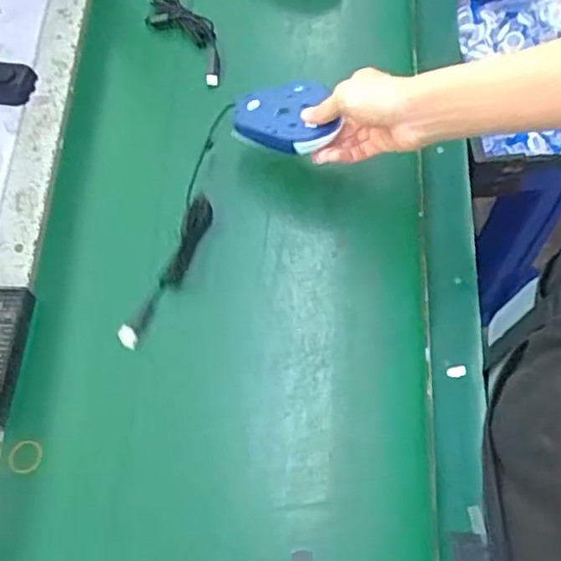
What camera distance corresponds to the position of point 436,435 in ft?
1.94

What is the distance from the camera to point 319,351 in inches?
24.41

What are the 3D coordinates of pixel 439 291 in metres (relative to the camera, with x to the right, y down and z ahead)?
(0.155, 0.011, 0.639)

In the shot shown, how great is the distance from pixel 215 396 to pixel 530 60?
381mm

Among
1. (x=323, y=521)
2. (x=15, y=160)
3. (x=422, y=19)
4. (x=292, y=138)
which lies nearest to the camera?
(x=323, y=521)

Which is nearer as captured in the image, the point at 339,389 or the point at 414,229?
the point at 339,389

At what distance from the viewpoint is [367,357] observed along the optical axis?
24.37 inches

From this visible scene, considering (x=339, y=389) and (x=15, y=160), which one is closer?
(x=339, y=389)

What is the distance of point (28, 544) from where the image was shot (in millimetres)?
566

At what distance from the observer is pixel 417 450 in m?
0.58

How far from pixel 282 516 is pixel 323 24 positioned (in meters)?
0.56

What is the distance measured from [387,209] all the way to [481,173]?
23.3cm

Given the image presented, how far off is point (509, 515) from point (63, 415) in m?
0.40

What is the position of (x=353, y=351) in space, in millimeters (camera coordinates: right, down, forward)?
(69, 67, 621)

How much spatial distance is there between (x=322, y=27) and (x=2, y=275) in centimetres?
45.9

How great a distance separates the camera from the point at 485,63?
19.28 inches

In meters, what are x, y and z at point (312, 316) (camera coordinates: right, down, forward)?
(0.031, 0.036, 0.638)

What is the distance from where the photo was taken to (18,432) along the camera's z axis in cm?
60.8

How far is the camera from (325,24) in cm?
78.8

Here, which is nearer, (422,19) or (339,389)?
(339,389)

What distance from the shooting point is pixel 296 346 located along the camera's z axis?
0.62 m

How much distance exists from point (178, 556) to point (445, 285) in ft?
1.15

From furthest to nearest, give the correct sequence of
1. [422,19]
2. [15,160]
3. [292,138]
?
[422,19]
[15,160]
[292,138]
